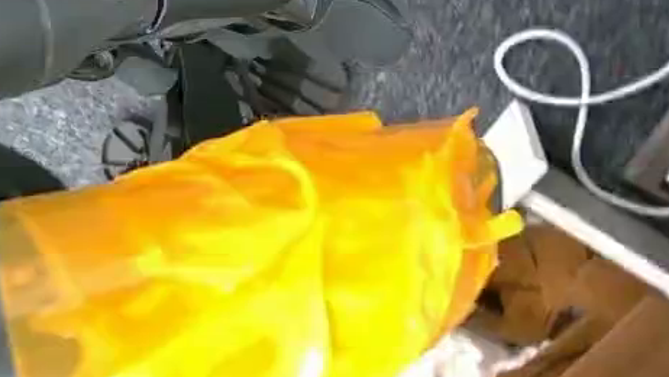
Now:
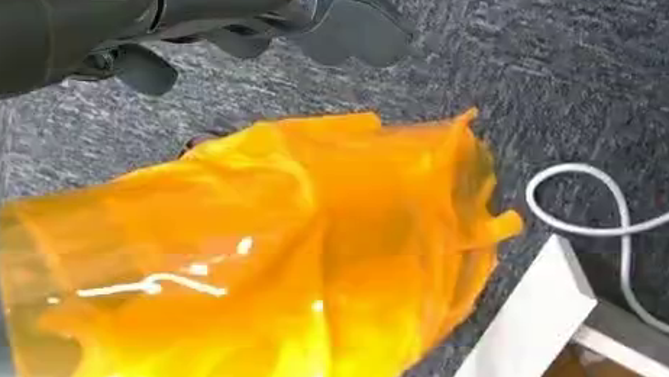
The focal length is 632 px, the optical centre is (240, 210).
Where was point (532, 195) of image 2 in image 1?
[500, 61]
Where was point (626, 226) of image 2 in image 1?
[585, 97]
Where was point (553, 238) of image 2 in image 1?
[515, 104]
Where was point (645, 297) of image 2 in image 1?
[591, 167]
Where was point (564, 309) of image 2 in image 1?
[515, 174]
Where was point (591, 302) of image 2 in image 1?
[543, 168]
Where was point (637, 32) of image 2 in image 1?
out of view
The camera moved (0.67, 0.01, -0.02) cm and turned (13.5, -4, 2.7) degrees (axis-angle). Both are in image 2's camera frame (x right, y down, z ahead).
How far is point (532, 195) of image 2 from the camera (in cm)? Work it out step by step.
Match in image 1: (500, 61)
Lens distortion: small
With the camera's turn undone = (500, 61) rotated by (-13.5, 4, -2.7) degrees = (541, 197)
Parallax in x = 541 - 532 = 9 px, too small to triangulate
Estimated depth ≈ 53.0 cm
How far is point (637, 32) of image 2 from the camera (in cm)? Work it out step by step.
Match in image 1: out of view, so can't triangulate
Estimated depth ≈ 47.4 cm
